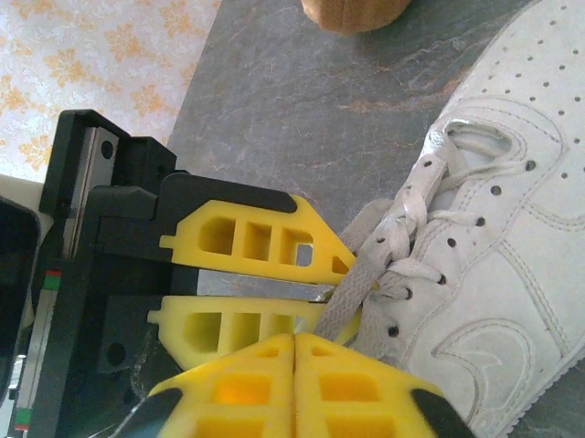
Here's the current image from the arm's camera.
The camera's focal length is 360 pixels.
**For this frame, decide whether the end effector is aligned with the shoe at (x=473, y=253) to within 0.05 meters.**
no

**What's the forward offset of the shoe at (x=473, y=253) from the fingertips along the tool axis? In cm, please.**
Approx. 4.2 centimeters.

